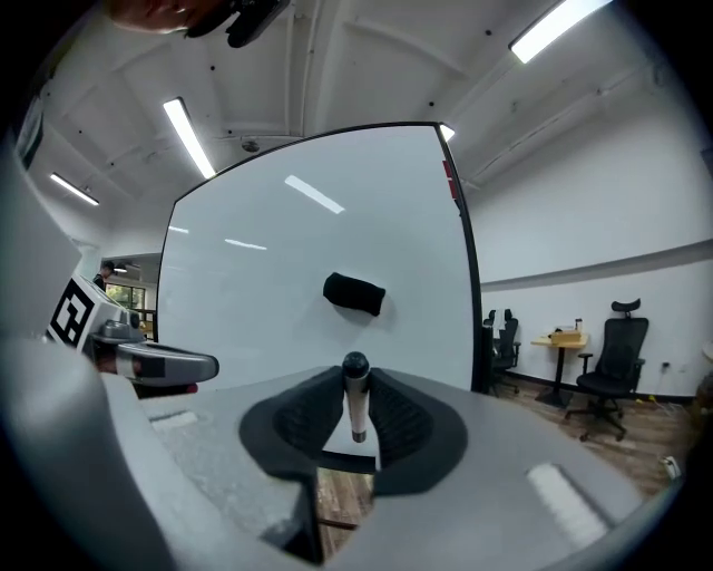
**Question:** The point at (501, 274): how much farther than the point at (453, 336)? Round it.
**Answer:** 1.89 metres

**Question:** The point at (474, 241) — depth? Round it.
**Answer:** 0.32 metres

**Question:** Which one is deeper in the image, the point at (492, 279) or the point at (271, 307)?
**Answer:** The point at (492, 279)

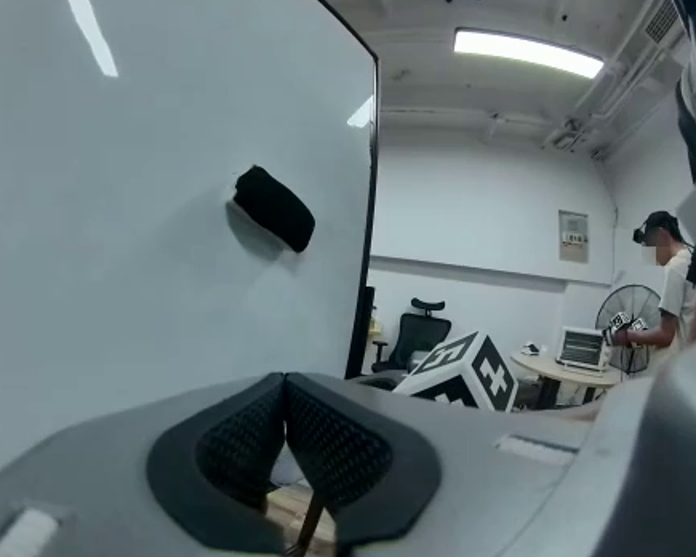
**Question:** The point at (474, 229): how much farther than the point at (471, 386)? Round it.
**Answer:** 2.59 metres

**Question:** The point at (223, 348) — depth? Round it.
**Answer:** 0.26 metres

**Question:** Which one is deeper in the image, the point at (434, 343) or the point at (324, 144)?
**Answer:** The point at (434, 343)

